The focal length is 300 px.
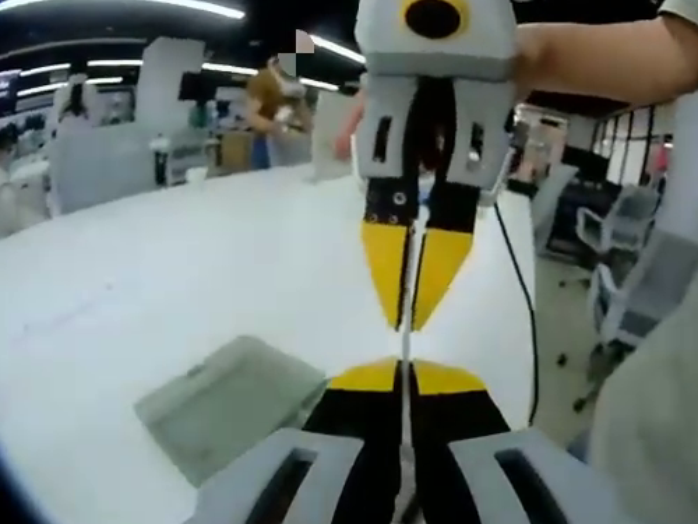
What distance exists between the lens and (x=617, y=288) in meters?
0.84

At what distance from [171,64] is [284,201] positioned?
443.6 centimetres

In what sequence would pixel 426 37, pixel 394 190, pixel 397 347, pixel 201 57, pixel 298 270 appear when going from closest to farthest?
1. pixel 426 37
2. pixel 394 190
3. pixel 397 347
4. pixel 298 270
5. pixel 201 57

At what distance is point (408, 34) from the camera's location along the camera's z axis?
9.9 centimetres

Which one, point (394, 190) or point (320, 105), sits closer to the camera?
point (394, 190)

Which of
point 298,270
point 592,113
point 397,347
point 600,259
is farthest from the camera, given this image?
point 592,113

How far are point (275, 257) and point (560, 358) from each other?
159.6 centimetres

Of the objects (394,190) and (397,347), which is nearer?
(394,190)

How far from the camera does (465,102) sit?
0.404 ft

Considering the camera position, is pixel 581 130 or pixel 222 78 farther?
pixel 581 130

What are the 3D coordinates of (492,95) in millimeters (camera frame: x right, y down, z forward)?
(69, -83, 118)

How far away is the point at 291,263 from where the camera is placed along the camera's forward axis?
1.765 ft

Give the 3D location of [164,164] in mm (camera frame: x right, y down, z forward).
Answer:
(-1807, -846, 2318)

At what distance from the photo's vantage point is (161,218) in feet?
2.22

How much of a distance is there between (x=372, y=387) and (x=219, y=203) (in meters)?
0.87

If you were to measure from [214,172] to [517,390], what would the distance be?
4193mm

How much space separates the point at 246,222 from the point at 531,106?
5925mm

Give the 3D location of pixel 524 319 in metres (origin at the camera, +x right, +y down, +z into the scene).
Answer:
(0.278, 0.100, 0.416)

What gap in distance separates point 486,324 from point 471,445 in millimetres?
394

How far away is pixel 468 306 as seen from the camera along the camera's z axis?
1.468ft

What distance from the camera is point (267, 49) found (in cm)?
383.5

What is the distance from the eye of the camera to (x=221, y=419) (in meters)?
0.23

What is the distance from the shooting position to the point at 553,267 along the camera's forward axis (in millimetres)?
2404
